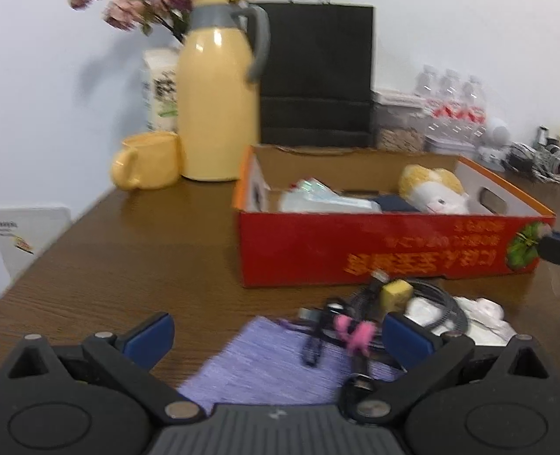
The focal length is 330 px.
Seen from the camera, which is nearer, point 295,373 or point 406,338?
point 406,338

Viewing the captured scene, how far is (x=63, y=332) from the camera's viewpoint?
0.21m

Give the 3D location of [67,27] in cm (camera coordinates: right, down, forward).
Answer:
(-55.6, -52.9, 60.0)

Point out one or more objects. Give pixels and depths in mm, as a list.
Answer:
- table (115, 275): 284 mm
- white crumpled cloth (477, 316): 203 mm

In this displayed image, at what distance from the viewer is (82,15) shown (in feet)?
1.94

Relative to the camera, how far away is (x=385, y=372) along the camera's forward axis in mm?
182

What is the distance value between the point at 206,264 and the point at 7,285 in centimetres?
124.3

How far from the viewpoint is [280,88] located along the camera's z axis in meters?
0.60

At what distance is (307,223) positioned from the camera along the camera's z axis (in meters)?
0.24

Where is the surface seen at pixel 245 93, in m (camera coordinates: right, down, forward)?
(-0.053, -0.209, 0.479)

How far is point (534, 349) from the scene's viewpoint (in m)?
0.07

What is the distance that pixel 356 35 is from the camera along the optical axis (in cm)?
53.5

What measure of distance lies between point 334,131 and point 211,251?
40.5 cm

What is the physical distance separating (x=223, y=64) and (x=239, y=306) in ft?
1.21

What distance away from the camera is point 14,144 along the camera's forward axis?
2.407ft

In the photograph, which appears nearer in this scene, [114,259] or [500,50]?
[114,259]

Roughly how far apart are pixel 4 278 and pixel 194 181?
1.09m

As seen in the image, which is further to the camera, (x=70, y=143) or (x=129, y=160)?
(x=70, y=143)
